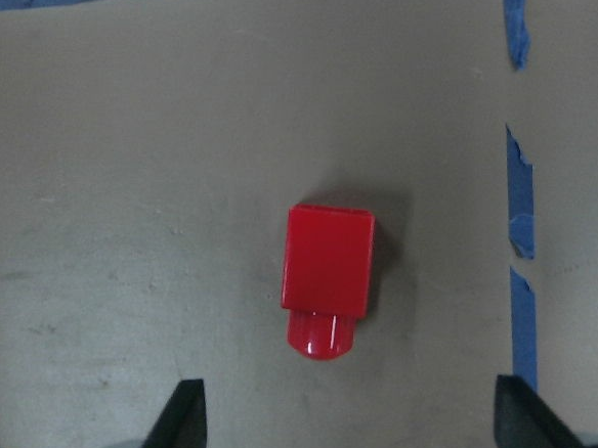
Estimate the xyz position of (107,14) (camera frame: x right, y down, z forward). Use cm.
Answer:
(-8.1, -8.8, 20.1)

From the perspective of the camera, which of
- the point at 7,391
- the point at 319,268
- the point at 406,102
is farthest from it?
the point at 7,391

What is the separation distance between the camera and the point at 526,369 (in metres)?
0.198

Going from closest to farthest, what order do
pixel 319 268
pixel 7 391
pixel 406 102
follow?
pixel 319 268
pixel 406 102
pixel 7 391

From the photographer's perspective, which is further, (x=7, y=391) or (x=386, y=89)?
(x=7, y=391)

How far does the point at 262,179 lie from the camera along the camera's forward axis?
201 mm

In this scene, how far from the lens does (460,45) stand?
0.190 m

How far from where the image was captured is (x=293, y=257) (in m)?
0.171

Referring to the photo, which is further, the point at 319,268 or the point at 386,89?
the point at 386,89

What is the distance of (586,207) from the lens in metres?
0.191

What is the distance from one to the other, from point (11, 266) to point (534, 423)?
212 mm

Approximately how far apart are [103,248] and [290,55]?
4.52 inches

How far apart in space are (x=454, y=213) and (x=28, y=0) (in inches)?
7.93

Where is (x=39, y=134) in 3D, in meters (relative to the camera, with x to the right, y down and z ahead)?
(-0.112, -0.039, 0.208)

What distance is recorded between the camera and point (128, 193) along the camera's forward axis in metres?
0.207

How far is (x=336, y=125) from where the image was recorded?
0.645ft

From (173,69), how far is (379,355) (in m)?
0.149

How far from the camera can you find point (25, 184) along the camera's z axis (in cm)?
21.1

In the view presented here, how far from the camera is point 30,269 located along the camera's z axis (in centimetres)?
21.4

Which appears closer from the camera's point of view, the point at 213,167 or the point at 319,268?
the point at 319,268

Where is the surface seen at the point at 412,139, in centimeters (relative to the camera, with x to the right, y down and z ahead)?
(4.7, -3.5, 19.5)

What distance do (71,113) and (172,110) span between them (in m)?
0.044

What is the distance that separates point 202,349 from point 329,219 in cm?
8.7
